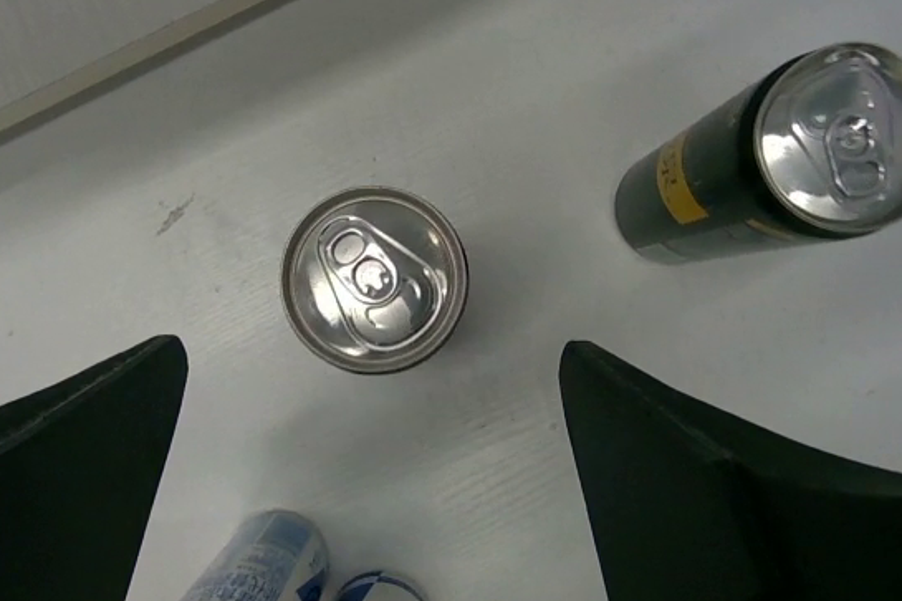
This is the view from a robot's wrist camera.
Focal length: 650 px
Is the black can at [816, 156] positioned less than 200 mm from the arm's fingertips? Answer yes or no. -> yes
